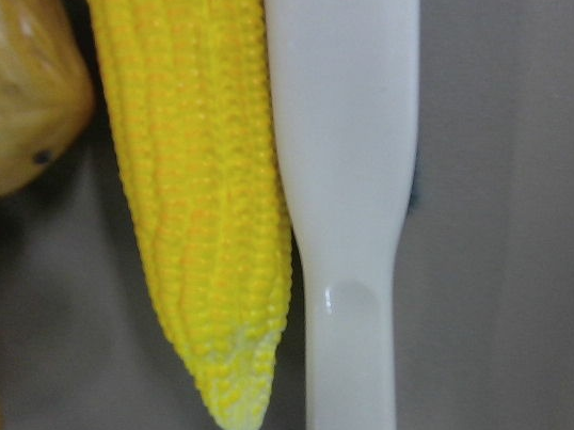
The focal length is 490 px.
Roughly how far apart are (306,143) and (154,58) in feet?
0.147

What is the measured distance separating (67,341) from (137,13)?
0.110 m

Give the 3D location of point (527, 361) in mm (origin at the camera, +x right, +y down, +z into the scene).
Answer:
(92, 56, 183)

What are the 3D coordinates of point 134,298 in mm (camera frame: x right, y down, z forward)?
(-52, 28, 170)

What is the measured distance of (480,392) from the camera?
182 millimetres

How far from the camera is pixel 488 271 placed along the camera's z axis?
0.179 meters

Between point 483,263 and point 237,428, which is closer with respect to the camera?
point 237,428

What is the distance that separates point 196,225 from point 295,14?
0.058 meters

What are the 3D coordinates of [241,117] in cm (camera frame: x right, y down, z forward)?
(-1.2, -2.5, 13.0)

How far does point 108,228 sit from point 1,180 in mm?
39

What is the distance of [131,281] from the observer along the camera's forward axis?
6.66 inches

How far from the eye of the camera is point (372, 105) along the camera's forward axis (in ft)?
0.397

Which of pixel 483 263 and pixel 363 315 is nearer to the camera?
pixel 363 315

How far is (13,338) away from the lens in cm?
16.8

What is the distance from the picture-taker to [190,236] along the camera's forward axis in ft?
0.427

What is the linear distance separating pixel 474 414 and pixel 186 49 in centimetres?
16.2

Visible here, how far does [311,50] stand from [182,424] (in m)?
0.132

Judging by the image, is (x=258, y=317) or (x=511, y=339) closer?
(x=258, y=317)

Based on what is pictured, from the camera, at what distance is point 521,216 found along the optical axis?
0.587ft

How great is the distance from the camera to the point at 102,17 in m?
0.130

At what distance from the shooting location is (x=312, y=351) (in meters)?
0.127
